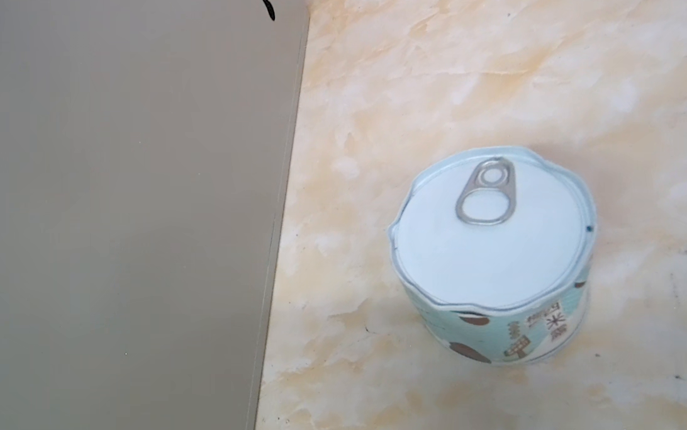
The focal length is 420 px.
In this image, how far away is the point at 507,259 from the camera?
0.186m

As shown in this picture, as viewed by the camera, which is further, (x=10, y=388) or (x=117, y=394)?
(x=117, y=394)

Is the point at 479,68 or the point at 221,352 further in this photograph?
the point at 479,68

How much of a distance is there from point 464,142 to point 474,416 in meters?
0.155

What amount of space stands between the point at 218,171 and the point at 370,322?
12.3 centimetres

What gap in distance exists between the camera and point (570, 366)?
0.707 ft

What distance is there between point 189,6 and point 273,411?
0.233m

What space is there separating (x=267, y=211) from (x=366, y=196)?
0.226 ft

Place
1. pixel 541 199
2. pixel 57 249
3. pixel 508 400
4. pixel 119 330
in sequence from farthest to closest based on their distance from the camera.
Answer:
pixel 508 400, pixel 541 199, pixel 119 330, pixel 57 249

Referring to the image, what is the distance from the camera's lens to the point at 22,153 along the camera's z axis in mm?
130

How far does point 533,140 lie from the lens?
283 millimetres

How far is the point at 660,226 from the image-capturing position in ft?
0.775

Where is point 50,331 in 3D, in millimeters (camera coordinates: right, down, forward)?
(-104, 39, 128)

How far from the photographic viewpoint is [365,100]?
0.351 meters

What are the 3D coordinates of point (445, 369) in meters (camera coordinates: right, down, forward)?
(0.049, 0.074, 0.230)

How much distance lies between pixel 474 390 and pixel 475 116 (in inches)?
6.37

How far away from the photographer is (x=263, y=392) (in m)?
0.253

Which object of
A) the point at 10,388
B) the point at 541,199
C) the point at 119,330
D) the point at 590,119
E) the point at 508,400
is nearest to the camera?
the point at 10,388

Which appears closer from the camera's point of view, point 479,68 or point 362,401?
point 362,401

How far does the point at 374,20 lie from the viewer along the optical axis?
398 mm

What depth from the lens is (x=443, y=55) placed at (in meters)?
0.345

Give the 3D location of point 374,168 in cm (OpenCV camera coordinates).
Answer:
(1.7, -3.0, 31.4)

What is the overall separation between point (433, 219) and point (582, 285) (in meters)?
0.059
